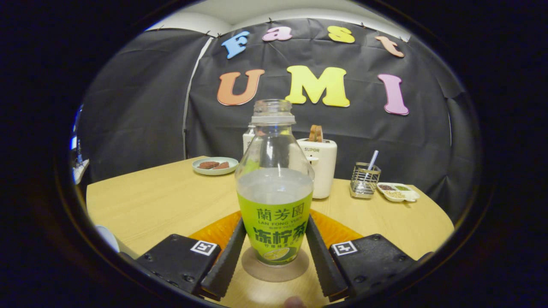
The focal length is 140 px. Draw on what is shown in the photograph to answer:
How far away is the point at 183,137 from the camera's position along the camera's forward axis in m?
0.897

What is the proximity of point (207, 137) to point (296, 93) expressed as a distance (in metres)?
0.627

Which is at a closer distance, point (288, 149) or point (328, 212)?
point (288, 149)

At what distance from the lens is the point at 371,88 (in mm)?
488

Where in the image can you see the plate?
(215, 166)

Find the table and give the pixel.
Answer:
[162, 200]

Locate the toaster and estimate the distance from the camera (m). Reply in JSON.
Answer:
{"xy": [321, 167], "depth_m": 0.299}

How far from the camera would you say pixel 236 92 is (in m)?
0.723

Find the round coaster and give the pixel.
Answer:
(257, 267)

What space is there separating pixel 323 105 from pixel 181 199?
0.689 meters

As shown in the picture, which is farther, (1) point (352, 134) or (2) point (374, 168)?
(1) point (352, 134)

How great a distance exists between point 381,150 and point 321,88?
45.2 cm

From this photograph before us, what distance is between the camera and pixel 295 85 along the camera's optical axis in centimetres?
62.0

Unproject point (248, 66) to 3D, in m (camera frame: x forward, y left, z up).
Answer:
(0.681, 0.187, 0.657)

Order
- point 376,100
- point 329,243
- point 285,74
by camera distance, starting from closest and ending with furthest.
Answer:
1. point 329,243
2. point 376,100
3. point 285,74

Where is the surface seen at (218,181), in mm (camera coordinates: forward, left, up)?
(394, 184, -89)

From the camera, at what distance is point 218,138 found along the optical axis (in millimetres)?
783

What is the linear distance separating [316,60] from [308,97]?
0.295 m

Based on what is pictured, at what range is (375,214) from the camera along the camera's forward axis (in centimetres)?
22.5

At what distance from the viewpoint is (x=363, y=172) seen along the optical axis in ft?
1.018

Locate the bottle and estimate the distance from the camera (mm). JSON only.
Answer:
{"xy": [275, 188], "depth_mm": 89}

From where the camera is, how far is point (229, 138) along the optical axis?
0.762 metres
